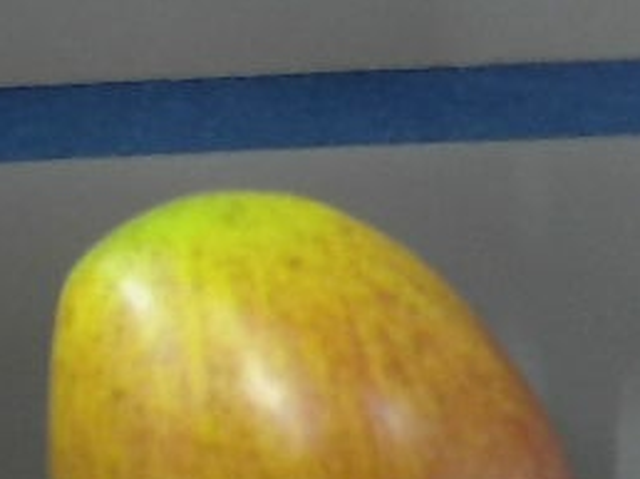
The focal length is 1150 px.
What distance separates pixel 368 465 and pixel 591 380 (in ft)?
0.21

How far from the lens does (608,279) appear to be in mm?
161

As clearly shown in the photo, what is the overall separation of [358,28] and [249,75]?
0.01 metres

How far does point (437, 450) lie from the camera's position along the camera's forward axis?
4.42 inches

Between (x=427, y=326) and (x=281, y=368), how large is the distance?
0.02 meters

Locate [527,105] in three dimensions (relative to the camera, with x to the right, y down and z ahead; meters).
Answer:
(0.027, -0.018, 0.155)

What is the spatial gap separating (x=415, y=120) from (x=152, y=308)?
5.3 cm

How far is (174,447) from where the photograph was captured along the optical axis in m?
0.11

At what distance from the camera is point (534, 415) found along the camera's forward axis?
12.5 centimetres

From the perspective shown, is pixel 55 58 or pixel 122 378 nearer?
pixel 122 378

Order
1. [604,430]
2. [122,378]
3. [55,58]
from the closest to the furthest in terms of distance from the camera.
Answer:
[122,378], [55,58], [604,430]

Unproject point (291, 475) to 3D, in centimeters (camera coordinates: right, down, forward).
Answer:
(-0.3, 2.2, 10.8)

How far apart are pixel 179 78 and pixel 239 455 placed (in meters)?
0.06

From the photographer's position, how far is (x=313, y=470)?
10.8 cm

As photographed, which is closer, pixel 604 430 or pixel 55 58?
pixel 55 58

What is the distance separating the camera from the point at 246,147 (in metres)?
0.15

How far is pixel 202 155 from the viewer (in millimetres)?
148

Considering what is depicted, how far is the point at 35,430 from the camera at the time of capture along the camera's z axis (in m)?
0.15

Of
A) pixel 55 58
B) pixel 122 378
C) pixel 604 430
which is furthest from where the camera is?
pixel 604 430

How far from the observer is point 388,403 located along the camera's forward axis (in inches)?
4.39

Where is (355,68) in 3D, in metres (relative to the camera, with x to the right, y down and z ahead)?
(0.005, -0.022, 0.150)

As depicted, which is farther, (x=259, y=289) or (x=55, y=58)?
(x=55, y=58)
